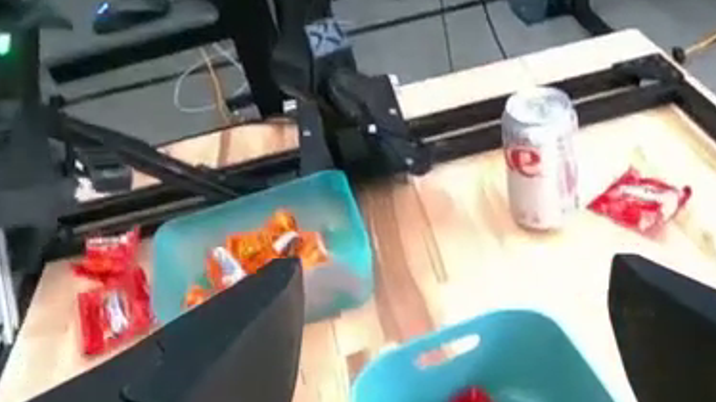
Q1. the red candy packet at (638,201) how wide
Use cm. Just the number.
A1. 7

